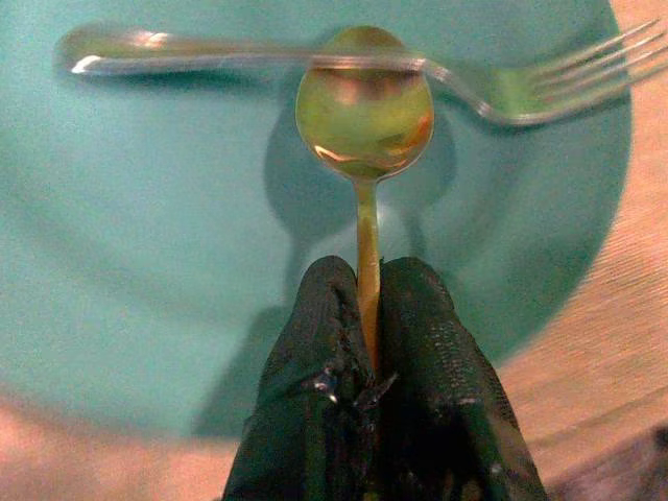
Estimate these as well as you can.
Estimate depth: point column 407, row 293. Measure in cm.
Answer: 7.8 cm.
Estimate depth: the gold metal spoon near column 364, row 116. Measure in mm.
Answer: 119 mm.
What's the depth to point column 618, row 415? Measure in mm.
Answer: 130 mm.
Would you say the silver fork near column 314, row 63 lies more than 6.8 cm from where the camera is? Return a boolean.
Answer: True
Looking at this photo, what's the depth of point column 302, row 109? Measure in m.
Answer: 0.125 m.
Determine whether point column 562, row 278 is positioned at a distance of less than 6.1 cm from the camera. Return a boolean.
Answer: False
